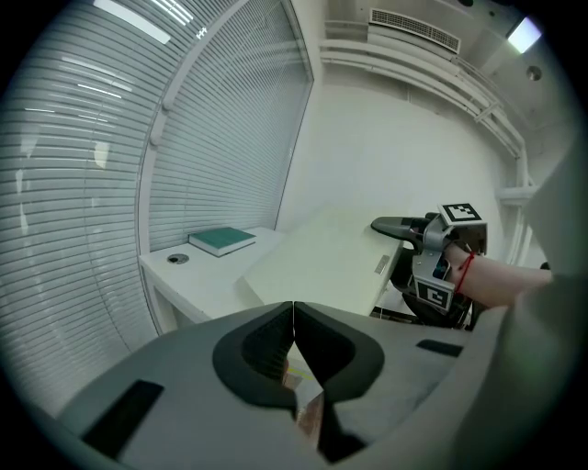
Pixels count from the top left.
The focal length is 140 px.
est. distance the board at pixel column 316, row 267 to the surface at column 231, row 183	61.7 centimeters
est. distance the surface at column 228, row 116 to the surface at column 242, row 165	25.4 centimeters
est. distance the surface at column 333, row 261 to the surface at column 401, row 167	150.9 centimeters
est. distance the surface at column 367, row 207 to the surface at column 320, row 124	94.3 centimeters
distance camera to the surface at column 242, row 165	66.4 centimeters
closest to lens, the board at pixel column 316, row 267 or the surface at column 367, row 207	The board at pixel column 316, row 267
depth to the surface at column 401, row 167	110.3 centimeters
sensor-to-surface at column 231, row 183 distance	63.3 centimeters
